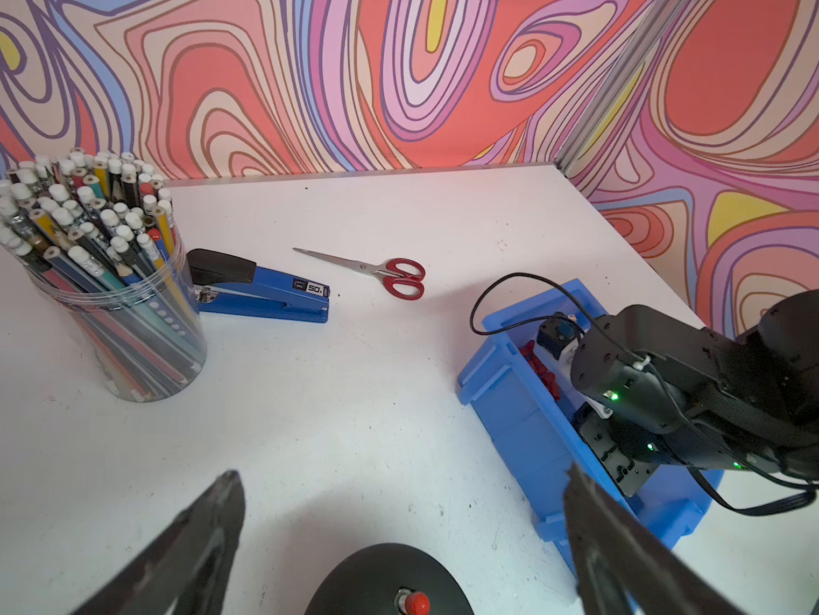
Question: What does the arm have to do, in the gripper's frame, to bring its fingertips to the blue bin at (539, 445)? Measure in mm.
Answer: Right 131 millimeters; down 189 millimeters; forward 177 millimeters.

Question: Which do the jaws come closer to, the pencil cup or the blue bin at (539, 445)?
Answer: the pencil cup

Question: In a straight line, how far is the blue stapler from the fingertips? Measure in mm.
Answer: Approximately 326 millimeters.

